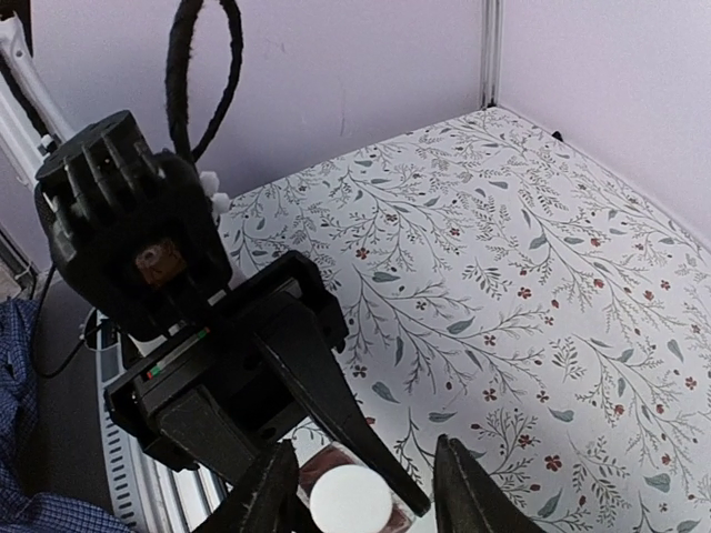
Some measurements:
### Fingertips to the white cap at pixel (351,499): how far?
3.3 centimeters.

